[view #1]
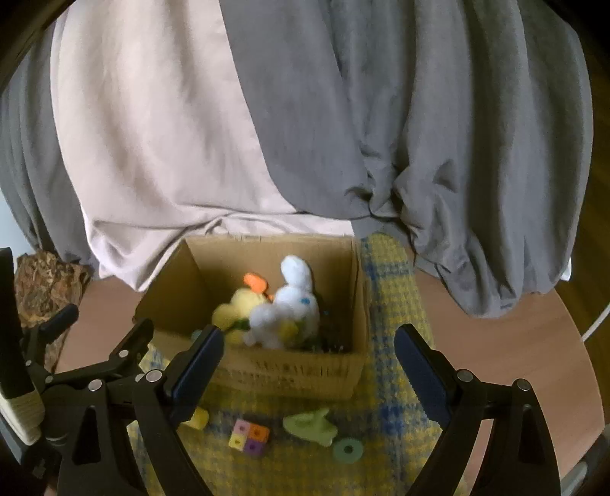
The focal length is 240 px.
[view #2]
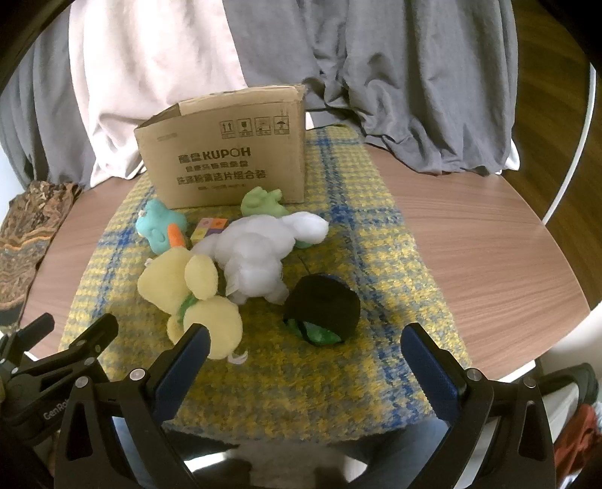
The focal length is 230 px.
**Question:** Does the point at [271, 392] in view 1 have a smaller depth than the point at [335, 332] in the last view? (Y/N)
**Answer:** N

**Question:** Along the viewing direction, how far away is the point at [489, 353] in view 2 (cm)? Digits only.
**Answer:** 17.6

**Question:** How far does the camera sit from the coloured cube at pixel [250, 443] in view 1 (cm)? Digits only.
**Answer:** 20.8

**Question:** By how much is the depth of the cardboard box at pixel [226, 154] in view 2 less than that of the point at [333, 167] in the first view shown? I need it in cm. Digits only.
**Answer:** 9.6

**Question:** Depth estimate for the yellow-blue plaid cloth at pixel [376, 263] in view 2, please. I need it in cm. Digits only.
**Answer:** 25.1

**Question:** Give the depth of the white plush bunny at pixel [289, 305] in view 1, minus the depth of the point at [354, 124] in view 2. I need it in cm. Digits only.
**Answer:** -25.8

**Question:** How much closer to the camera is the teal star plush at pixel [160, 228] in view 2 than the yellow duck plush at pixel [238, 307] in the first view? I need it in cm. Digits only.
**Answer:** 7.2

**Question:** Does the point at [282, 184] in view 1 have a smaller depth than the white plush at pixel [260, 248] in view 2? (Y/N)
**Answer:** N

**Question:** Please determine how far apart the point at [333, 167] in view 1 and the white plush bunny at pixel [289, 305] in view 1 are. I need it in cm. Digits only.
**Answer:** 22.6

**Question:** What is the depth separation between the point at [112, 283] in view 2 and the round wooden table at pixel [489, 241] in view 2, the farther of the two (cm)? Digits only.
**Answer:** 3.7

